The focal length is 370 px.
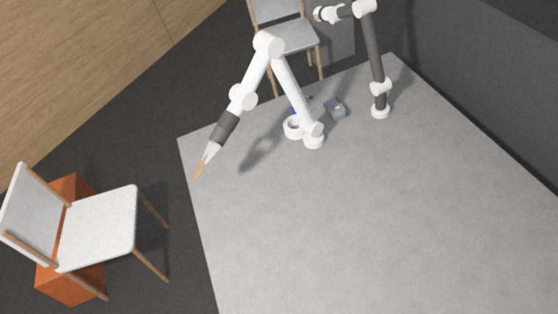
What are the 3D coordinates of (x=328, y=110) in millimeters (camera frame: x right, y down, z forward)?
(223, -209, 1647)

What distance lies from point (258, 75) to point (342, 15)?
1.631ft

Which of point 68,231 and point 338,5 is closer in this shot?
point 338,5

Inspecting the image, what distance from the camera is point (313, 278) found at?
1.200 m

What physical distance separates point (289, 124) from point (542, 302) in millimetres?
1086

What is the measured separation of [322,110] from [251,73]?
1.955 ft

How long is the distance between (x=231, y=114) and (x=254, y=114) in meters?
0.562

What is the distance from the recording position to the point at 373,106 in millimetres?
1602

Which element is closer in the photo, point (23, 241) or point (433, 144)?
point (433, 144)

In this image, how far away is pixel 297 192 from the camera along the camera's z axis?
4.704 feet

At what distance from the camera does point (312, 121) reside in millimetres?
1464

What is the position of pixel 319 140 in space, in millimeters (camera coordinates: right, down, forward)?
(169, -69, 1539)

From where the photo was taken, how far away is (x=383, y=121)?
1.583 m

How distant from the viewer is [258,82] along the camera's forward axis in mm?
1211

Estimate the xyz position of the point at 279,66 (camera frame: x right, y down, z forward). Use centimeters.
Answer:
(0.3, -29.7, 119.9)

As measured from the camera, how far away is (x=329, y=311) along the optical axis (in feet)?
3.685

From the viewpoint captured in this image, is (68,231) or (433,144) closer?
(433,144)

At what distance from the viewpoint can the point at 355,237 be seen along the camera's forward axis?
126.2 cm

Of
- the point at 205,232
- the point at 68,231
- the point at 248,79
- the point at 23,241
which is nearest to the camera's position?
the point at 248,79

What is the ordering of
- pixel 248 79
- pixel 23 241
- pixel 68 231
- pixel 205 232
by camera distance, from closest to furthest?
pixel 248 79, pixel 205 232, pixel 23 241, pixel 68 231

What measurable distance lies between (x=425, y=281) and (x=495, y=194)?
41.5 cm

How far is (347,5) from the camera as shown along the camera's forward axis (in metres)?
1.398

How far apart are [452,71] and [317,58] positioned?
1.311 metres
